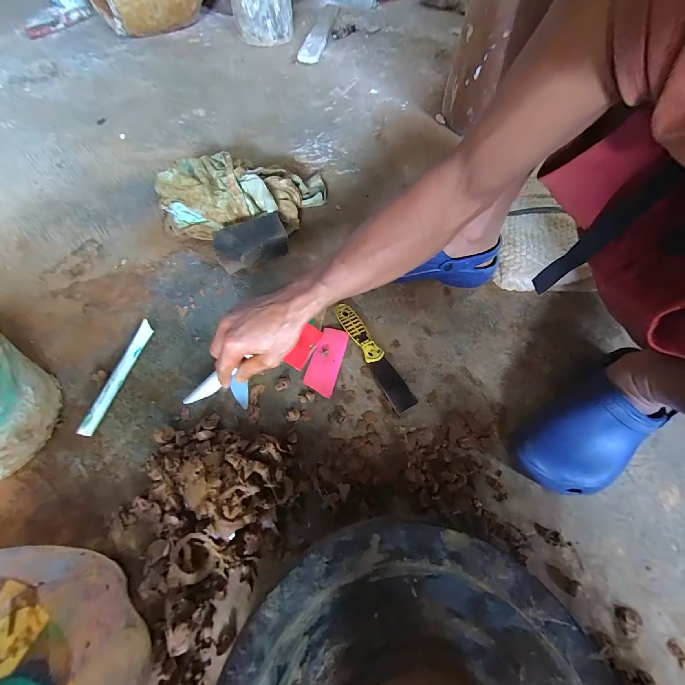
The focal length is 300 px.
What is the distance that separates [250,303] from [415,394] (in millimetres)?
265

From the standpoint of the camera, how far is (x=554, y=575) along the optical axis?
351 millimetres

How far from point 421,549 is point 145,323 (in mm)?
477

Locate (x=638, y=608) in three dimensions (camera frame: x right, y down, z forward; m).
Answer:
(0.334, 0.302, 0.341)

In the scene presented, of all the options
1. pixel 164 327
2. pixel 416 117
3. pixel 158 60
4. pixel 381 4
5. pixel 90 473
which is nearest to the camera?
pixel 90 473

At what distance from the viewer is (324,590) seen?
0.878 feet

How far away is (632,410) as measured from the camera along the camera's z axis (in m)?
0.36

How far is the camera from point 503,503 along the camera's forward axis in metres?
0.39

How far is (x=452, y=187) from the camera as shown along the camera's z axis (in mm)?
320

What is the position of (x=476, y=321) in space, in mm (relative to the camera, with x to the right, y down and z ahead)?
(224, -36, 502)

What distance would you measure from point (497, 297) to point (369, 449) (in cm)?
35.2

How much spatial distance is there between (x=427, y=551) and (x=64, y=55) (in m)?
1.43

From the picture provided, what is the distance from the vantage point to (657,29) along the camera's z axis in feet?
0.52

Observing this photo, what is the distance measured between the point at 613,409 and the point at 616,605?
22.0 centimetres

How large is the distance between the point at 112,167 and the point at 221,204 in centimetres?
33.3

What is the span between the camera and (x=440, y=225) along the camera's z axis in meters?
0.34

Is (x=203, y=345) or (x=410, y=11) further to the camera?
(x=410, y=11)

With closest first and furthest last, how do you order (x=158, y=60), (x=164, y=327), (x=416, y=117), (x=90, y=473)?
1. (x=90, y=473)
2. (x=164, y=327)
3. (x=416, y=117)
4. (x=158, y=60)

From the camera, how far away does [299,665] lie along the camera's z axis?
24.5 centimetres

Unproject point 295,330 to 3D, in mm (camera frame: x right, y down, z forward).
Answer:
(-57, -14, 364)

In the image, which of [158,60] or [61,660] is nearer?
[61,660]

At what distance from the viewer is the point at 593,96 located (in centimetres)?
21.2

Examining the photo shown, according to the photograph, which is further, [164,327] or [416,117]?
[416,117]
